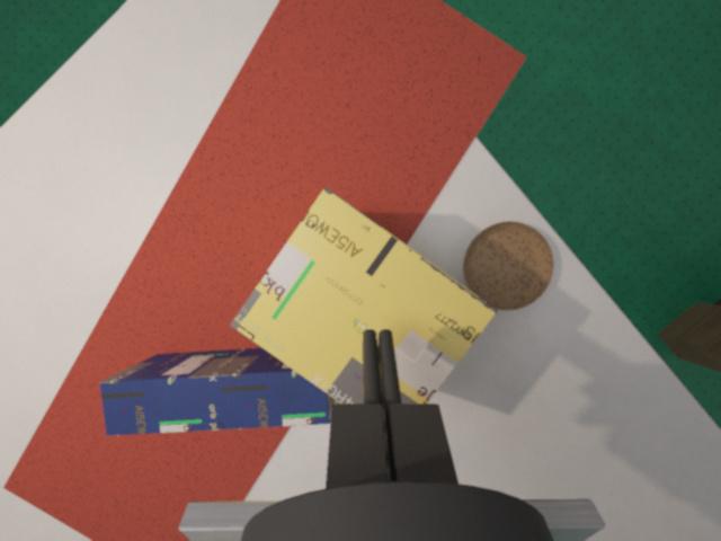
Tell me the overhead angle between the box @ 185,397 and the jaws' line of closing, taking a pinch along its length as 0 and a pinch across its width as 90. About 4 degrees
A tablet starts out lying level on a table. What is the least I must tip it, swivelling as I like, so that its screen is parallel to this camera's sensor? About 4 degrees
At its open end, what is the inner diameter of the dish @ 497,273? About 3.0 in
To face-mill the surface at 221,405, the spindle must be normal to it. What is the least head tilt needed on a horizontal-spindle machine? About 90 degrees
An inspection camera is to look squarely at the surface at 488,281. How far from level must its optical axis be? About 90 degrees
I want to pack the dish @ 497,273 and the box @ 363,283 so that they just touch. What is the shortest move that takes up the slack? About 0.5 in
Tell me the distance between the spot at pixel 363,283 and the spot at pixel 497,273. About 6.2 in
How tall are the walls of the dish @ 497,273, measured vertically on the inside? About 0.4 in
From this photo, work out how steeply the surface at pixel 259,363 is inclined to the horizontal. About 90 degrees
